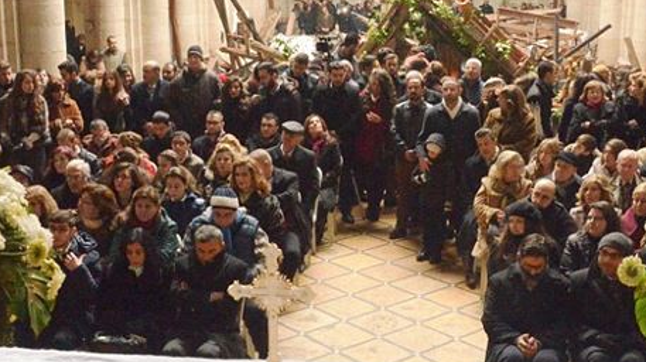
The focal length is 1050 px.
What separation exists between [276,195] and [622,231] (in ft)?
8.87

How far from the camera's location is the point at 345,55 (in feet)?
41.6

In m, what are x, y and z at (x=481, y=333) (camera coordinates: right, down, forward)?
(1.10, 1.05, 7.28)

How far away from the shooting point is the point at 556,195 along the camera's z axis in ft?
22.5

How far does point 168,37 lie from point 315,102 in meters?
7.63

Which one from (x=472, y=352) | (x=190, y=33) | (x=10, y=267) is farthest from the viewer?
(x=190, y=33)

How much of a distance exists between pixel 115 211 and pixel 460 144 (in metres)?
3.29

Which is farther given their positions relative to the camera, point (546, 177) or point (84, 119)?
point (84, 119)

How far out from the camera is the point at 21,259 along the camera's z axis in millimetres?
4402

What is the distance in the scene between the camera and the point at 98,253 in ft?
20.8

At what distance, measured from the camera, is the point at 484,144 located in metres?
8.19

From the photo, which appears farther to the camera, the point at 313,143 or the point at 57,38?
the point at 57,38

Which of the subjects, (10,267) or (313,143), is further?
(313,143)

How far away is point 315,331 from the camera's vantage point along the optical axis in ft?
24.0

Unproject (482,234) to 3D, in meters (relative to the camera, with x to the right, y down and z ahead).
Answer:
(1.14, 0.38, 7.48)

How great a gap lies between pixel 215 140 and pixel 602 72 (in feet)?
16.9

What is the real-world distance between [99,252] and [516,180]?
9.54 ft

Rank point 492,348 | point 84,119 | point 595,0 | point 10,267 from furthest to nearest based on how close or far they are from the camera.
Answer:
point 595,0, point 84,119, point 492,348, point 10,267

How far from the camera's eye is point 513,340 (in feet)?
18.3

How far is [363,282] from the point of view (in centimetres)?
833

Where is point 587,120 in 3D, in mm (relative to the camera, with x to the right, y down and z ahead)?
(2323, -527, 9153)

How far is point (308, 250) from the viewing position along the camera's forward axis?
8.81 metres

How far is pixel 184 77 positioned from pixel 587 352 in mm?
5782
